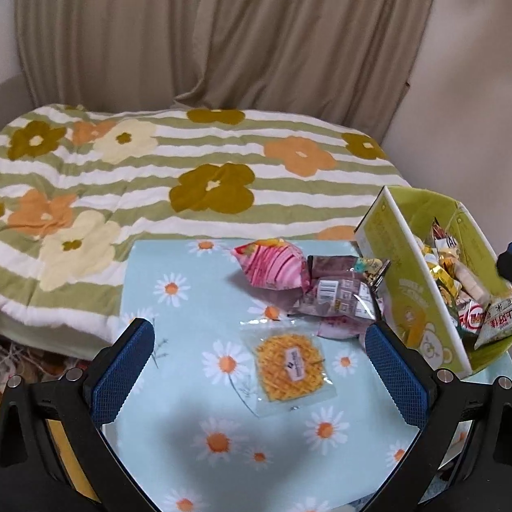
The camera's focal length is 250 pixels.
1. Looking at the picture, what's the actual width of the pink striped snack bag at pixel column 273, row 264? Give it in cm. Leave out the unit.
8.5
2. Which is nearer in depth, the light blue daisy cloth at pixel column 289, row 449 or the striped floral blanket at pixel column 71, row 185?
light blue daisy cloth
